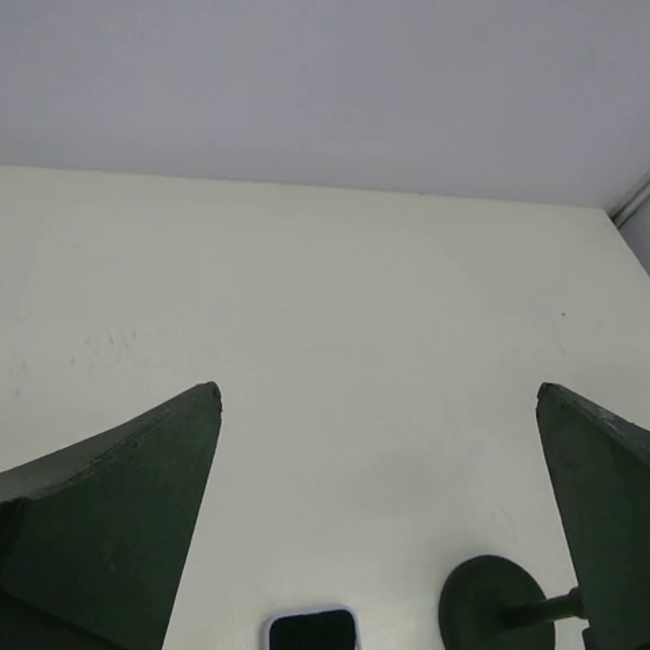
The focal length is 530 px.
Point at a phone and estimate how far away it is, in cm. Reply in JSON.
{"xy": [321, 629], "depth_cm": 41.3}
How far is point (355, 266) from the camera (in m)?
0.661
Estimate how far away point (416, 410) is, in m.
0.574
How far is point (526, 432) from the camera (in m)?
0.612
